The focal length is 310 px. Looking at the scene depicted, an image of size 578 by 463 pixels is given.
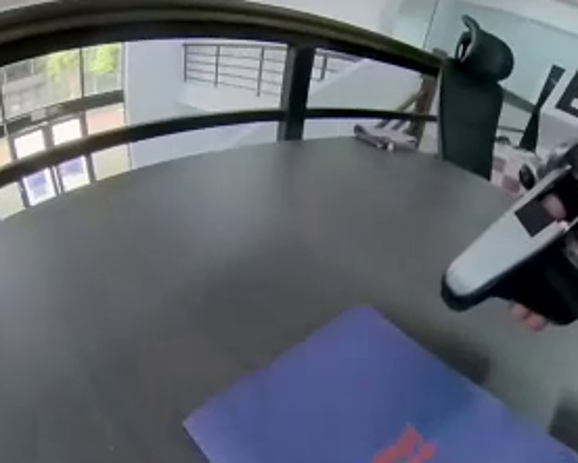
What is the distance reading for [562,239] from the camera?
166 mm

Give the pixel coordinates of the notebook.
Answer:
(380, 436)

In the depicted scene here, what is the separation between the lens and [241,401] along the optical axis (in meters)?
0.214

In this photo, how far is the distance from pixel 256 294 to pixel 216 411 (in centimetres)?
13.2

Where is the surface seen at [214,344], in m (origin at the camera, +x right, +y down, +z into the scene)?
(-0.066, 0.089, 0.269)

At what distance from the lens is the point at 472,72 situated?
89.3cm

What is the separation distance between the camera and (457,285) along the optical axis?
191 millimetres

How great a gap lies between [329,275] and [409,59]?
97.9cm

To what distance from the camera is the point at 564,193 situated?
16.1 cm

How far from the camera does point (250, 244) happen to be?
405 millimetres

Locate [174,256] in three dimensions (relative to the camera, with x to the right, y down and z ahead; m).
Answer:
(-0.128, 0.023, 0.384)

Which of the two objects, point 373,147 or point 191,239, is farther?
point 373,147

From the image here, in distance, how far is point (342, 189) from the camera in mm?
564

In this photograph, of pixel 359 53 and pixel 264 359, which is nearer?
pixel 264 359

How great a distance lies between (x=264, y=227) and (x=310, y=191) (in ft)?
0.447

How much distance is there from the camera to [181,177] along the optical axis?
58.3cm

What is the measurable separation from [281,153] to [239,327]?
1.586 ft

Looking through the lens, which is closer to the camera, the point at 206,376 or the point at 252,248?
the point at 206,376
